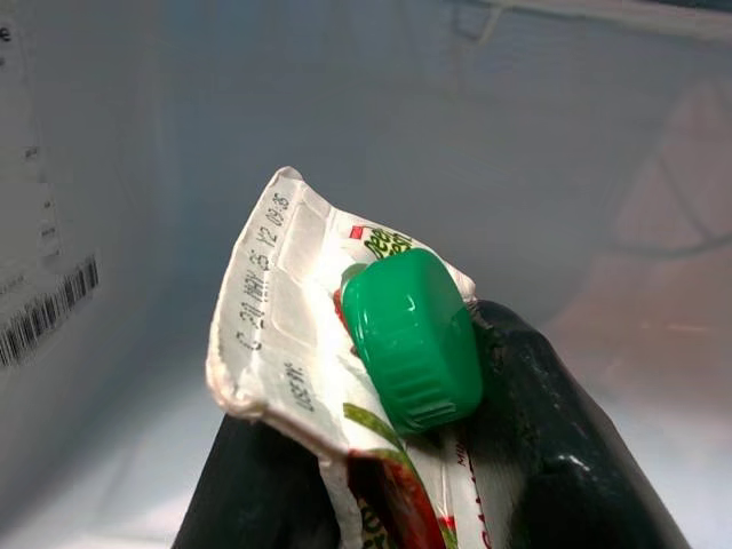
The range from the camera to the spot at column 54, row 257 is 169 millimetres.
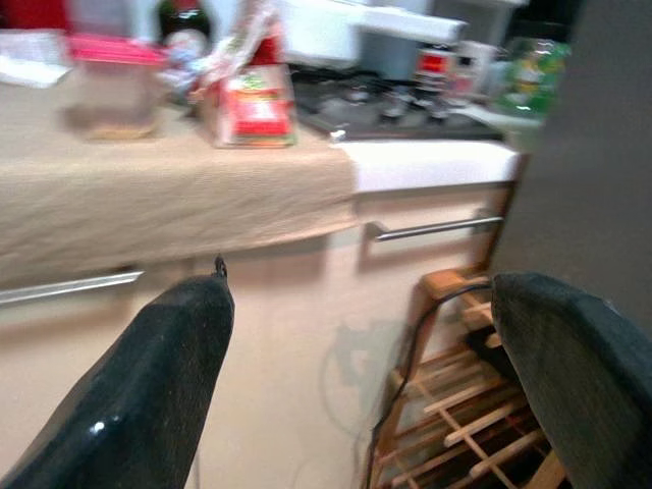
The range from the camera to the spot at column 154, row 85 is 319 millimetres.
